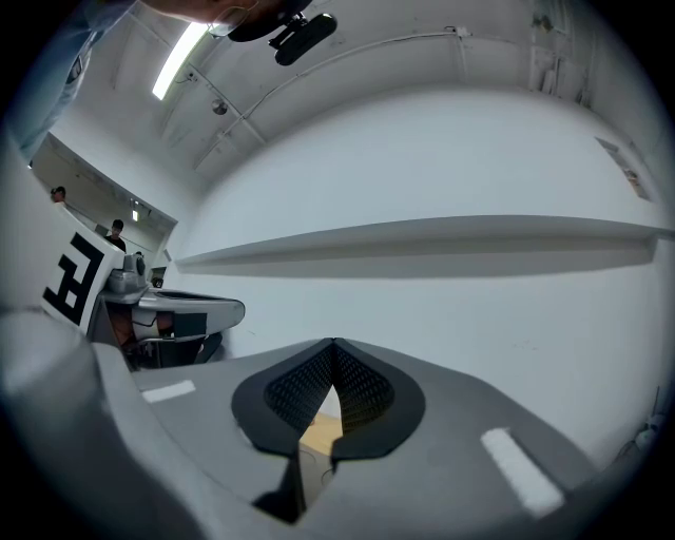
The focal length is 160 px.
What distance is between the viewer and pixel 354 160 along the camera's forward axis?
2.461ft

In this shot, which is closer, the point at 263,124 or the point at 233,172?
the point at 263,124

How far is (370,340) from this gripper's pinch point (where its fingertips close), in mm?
542

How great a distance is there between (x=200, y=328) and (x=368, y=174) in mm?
781

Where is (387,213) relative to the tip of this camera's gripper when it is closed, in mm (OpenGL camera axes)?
(188, 244, -444)

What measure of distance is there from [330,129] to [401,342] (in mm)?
1506

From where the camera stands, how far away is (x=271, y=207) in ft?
2.993

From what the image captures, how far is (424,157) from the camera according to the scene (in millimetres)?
578

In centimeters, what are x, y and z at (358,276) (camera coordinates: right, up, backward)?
(8.9, -4.8, -69.4)

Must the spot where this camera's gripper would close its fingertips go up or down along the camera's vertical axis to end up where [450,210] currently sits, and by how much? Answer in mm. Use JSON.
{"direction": "up", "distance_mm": 239}

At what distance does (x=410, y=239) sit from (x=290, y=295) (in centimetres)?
64.2

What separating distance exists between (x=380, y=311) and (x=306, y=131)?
5.504 feet

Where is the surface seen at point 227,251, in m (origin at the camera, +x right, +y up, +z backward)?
(-0.839, 0.109, -1.067)

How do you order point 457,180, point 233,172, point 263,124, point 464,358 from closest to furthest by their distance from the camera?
point 464,358, point 457,180, point 263,124, point 233,172

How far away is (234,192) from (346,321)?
5.440ft

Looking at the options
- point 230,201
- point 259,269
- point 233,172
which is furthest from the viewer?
point 233,172

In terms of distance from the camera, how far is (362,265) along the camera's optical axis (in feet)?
2.313

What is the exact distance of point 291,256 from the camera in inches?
35.72

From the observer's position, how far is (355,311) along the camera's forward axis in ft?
2.108

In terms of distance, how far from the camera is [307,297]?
30.07 inches

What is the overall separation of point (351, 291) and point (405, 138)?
838 millimetres

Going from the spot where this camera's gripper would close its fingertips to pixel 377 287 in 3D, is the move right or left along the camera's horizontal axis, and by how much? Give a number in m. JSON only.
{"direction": "right", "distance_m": 0.169}

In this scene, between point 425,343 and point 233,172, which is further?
point 233,172

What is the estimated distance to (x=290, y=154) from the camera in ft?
3.741

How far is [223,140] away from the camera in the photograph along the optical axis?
167.0 cm

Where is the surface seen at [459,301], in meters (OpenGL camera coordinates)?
(0.443, -0.129, -0.492)

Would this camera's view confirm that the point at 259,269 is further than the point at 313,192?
Yes
